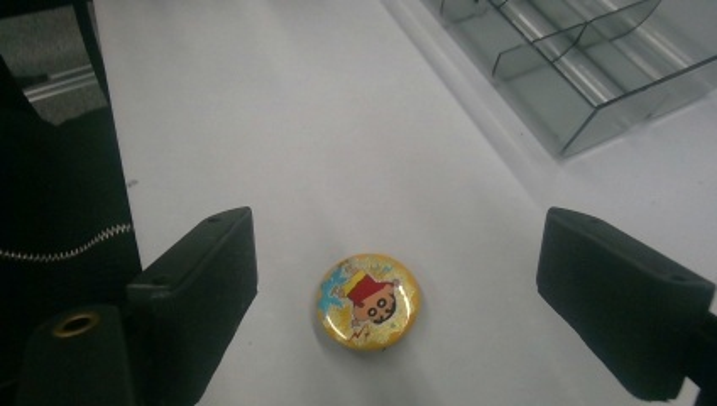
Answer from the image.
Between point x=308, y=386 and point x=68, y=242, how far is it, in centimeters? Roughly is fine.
Around 14 cm.
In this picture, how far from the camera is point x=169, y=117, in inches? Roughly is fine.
Roughly 8 in from the viewpoint.
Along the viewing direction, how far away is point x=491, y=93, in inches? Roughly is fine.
It's about 9 in away.
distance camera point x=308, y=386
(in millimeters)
It's 148 mm away.
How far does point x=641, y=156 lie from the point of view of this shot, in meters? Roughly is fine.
Estimated at 0.20 m.
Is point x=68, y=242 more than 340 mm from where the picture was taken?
no
